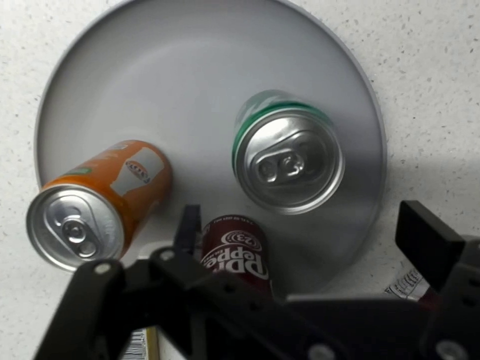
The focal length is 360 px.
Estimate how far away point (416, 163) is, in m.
0.285
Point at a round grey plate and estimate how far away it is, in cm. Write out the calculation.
Position in the image: (161, 70)
Edges: (69, 49), (381, 193)
Size in the image = sqrt((381 - 69)^2 + (193 - 49)^2) = 344 px
True size ≈ 25.3 cm
Distance from the camera = focal length * true size / size in the image = 360 * 25.3 / 344 = 26.5 cm
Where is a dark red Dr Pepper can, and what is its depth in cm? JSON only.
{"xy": [235, 241], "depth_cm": 25.3}
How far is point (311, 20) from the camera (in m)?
0.243
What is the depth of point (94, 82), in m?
0.270
